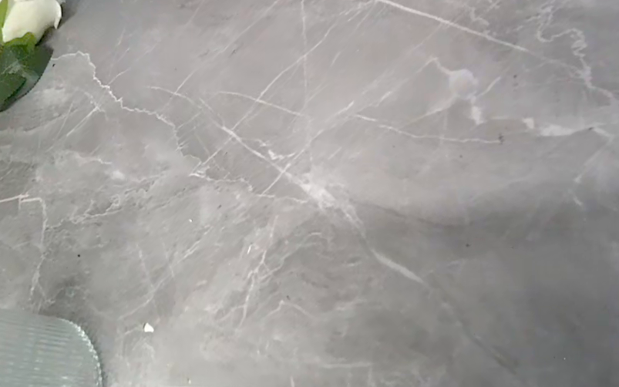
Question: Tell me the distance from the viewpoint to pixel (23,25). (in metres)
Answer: The camera is 0.351m from pixel (23,25).

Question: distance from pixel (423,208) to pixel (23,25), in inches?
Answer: Roughly 12.4in.

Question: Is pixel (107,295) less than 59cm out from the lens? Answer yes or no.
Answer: Yes

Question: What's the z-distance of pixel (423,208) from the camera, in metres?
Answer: Its depth is about 0.215m.

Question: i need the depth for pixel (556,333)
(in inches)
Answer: I'd say 7.3in.

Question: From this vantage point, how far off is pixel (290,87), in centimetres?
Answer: That's 26.3cm.

